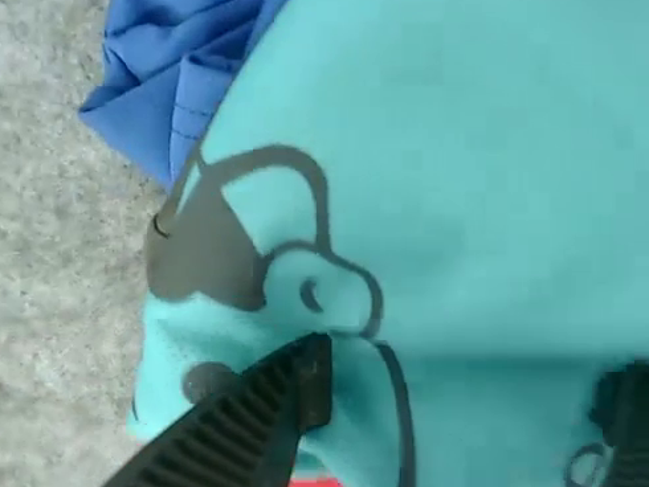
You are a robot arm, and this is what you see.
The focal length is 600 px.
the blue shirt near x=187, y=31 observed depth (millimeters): 142
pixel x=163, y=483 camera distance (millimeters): 87
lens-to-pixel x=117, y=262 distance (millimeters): 185
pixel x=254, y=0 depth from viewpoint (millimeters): 143
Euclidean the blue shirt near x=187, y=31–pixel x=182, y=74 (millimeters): 14
